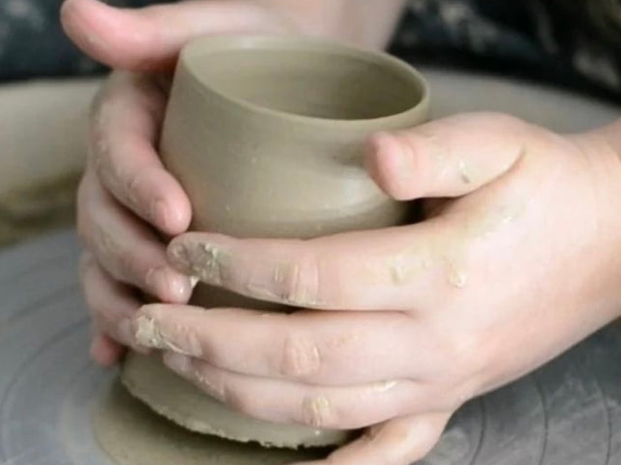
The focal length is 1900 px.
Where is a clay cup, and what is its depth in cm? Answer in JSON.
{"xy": [272, 174], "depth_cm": 52.2}
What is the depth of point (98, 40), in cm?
57.6
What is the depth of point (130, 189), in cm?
55.0
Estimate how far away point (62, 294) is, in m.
0.650
